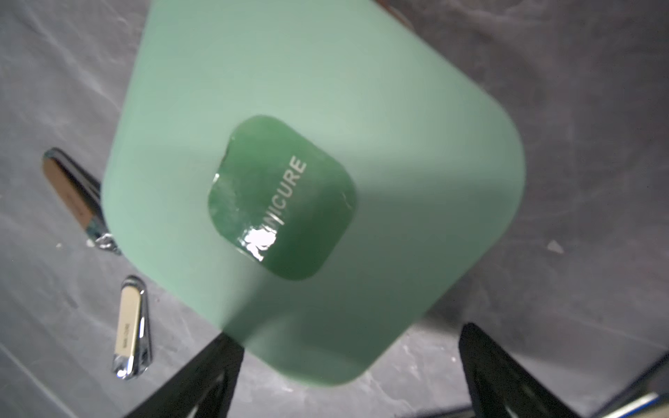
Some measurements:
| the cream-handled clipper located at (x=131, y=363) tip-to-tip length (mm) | 55 |
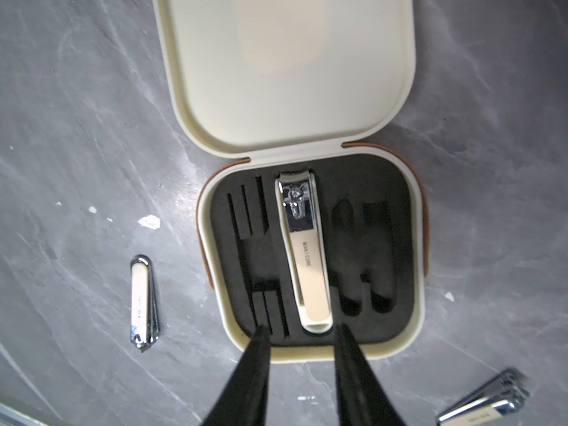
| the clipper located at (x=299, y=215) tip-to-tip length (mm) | 84 |
